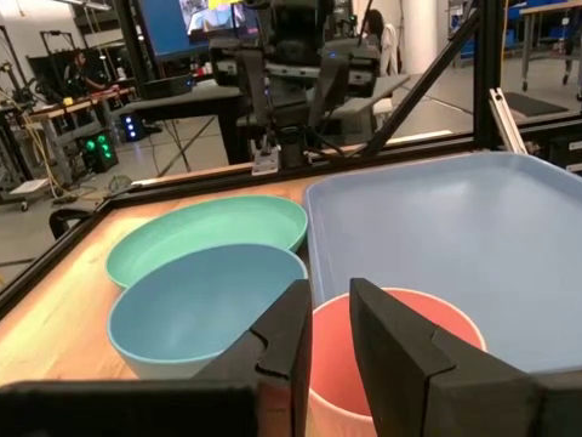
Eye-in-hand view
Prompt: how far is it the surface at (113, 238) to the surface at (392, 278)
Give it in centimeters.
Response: roughly 45.5 cm

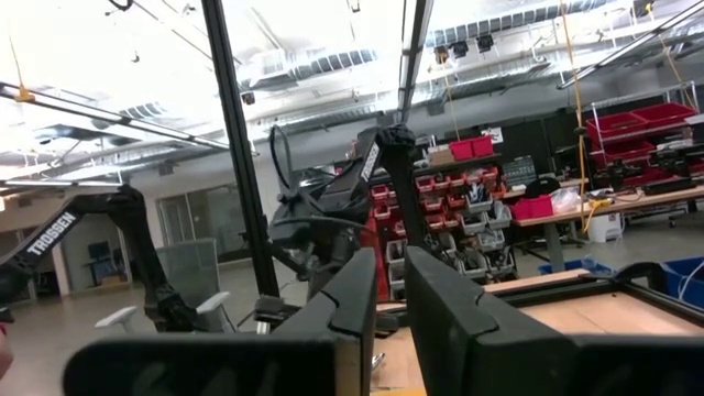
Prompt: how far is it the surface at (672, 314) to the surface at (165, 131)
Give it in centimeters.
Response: roughly 448.7 cm

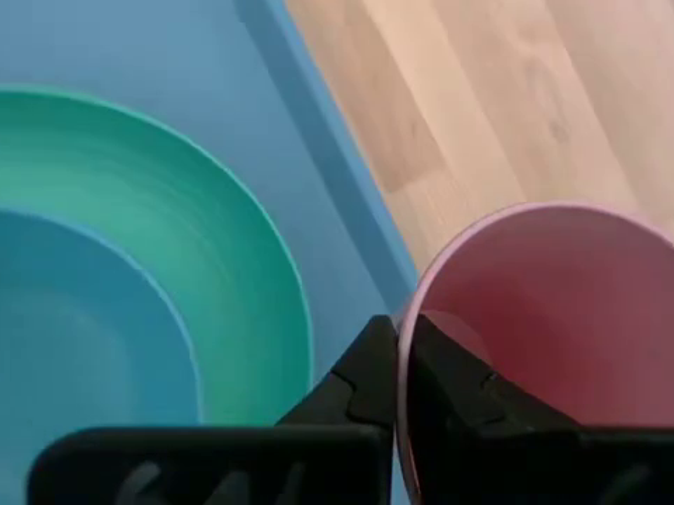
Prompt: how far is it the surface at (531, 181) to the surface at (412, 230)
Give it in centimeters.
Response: roughly 10.6 cm

